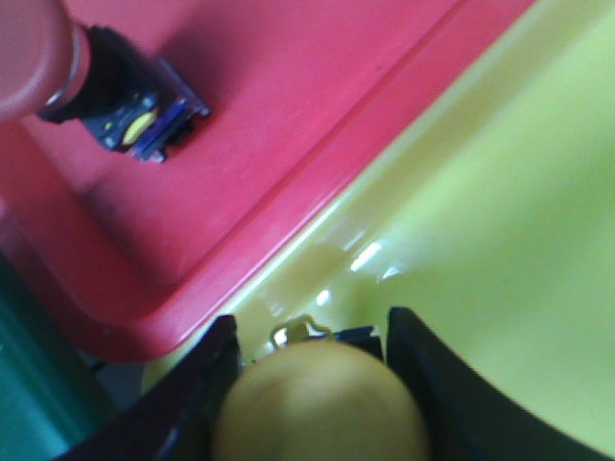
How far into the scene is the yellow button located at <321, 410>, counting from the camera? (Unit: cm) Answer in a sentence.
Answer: The image puts the yellow button located at <321, 410> at a depth of 8.8 cm.
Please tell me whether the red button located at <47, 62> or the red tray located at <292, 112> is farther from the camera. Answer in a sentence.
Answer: Measured from the camera, the farther of the red button located at <47, 62> and the red tray located at <292, 112> is the red tray.
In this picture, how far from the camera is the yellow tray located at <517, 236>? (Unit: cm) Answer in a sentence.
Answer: The range from the camera to the yellow tray located at <517, 236> is 17.2 cm.
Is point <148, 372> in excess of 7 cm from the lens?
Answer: yes
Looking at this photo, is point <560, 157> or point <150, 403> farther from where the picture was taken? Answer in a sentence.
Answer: Ranking point <560, 157> and point <150, 403> by depth, the farther comes out as point <560, 157>.
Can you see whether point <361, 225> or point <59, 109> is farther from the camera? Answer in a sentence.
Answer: In this photo, of point <361, 225> and point <59, 109>, the more distant one is point <361, 225>.
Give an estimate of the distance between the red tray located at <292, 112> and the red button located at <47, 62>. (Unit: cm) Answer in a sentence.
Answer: The 3D distance between the red tray located at <292, 112> and the red button located at <47, 62> comes to 8.7 cm.
